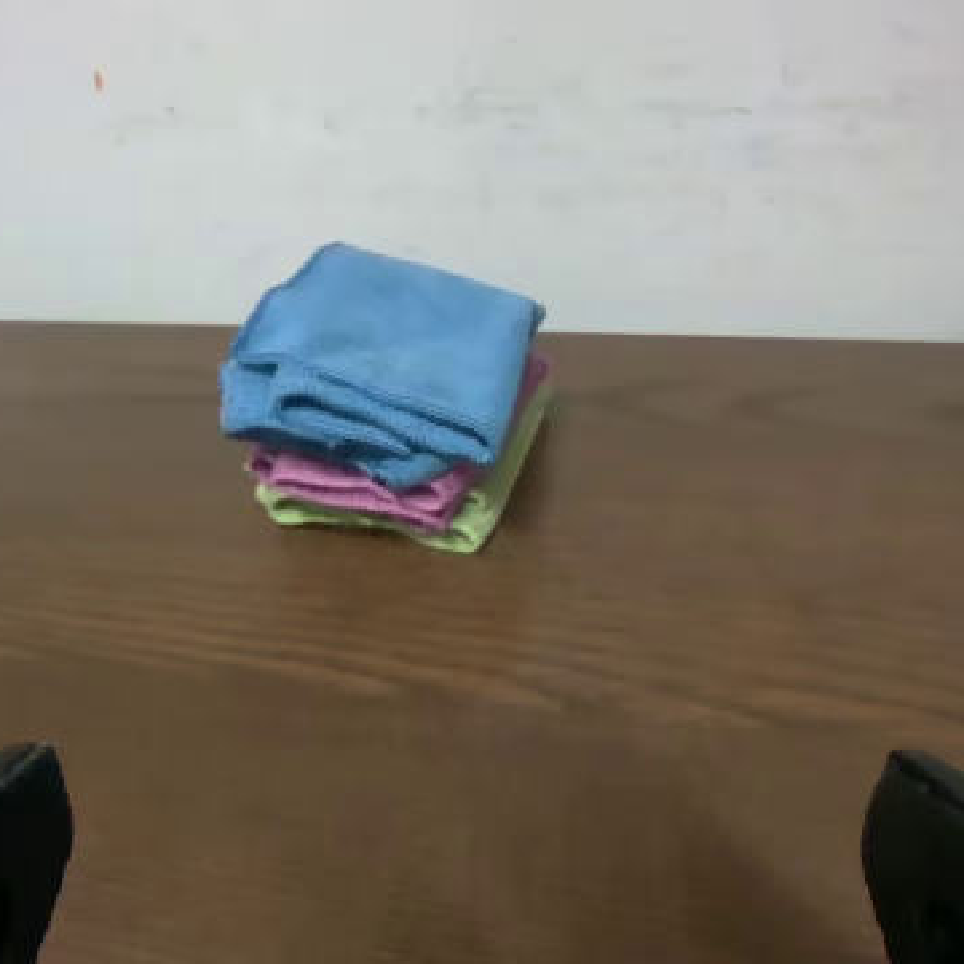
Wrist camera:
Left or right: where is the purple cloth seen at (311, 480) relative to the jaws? From what I can see, left.
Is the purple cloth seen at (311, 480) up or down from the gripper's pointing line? You'd move down.
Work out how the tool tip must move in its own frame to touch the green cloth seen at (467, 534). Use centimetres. Go 0.4 cm to the right, 12.5 cm down and 27.9 cm forward.
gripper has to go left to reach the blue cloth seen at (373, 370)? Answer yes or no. Yes.
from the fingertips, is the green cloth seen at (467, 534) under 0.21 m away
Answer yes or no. No.
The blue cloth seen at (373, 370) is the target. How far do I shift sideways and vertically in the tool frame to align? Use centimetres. The in-plane displacement from the gripper axis to the blue cloth seen at (373, 370) amounts to 3.7 cm to the left and 5.0 cm down.
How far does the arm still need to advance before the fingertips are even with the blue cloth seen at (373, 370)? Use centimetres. Roughly 29.0 cm.
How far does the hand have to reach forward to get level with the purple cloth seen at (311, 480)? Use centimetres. The purple cloth seen at (311, 480): 28.3 cm.
